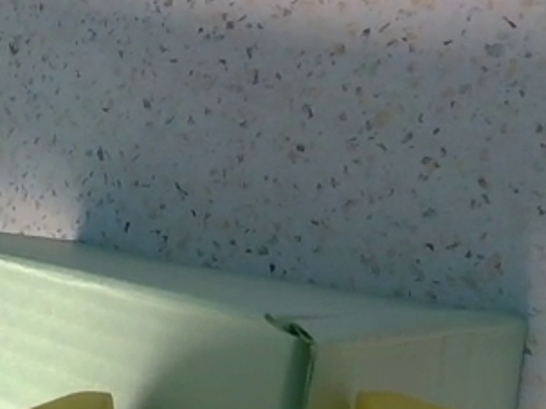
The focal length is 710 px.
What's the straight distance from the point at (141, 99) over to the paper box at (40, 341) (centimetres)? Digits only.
14.1
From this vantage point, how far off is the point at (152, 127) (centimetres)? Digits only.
23.5
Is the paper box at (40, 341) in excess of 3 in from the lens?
yes
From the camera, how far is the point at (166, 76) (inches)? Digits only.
9.2
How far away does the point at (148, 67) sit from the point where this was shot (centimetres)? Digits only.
23.8
